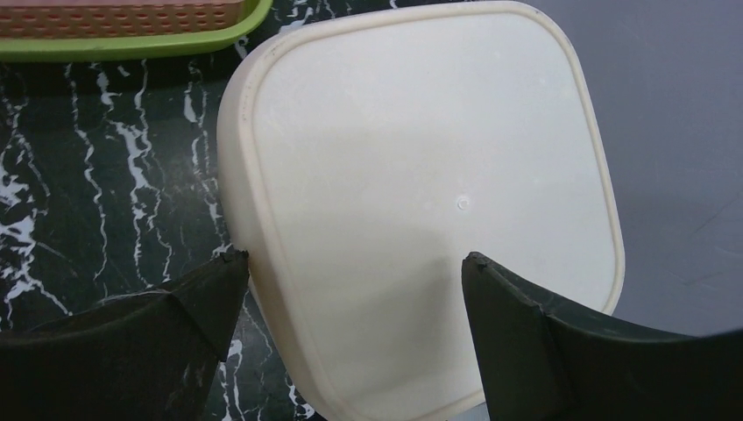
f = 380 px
which one closer to gripper, the green tray near (179, 44) or the container near (411, 149)?
container

